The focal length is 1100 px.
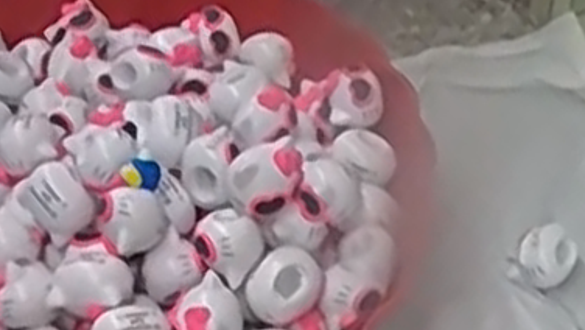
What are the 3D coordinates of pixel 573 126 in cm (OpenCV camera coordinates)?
(12.1, -1.6, 47.2)

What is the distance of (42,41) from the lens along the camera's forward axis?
49.1 cm

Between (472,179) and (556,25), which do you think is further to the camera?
(556,25)

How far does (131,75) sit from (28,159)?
59 millimetres

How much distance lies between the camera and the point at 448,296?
404 millimetres

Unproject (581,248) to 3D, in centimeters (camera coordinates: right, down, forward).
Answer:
(11.2, 3.2, 42.3)

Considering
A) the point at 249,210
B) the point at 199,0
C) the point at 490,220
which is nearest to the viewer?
the point at 249,210

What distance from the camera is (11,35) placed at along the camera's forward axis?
484 millimetres

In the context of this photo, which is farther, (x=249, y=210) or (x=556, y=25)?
(x=556, y=25)

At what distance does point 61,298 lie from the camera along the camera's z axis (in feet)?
1.177

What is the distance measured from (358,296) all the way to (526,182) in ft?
0.384

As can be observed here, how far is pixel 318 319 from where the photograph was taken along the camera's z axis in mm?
364

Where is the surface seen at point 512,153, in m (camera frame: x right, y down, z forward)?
(0.092, -0.005, 0.457)

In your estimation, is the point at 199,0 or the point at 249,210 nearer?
the point at 249,210

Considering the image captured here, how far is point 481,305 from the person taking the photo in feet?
1.319

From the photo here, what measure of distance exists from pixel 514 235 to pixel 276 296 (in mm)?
117

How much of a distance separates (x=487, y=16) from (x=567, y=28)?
0.055 metres

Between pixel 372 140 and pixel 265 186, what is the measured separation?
0.087 m

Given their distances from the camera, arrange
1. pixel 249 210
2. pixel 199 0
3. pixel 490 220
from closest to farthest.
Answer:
pixel 249 210 → pixel 490 220 → pixel 199 0

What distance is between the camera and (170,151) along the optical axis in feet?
1.258

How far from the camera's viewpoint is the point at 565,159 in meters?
0.459

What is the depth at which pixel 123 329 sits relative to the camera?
34.6 centimetres

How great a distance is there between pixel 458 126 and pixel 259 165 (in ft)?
0.454
